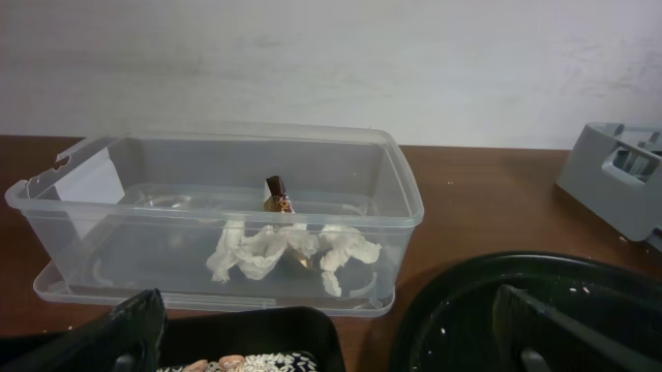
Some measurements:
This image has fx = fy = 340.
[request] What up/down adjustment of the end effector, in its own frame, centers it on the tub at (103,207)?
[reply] down: 0.047 m
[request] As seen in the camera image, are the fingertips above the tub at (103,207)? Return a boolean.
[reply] false
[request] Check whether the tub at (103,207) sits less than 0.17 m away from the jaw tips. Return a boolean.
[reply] false
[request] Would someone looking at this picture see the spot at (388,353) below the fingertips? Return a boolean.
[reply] true
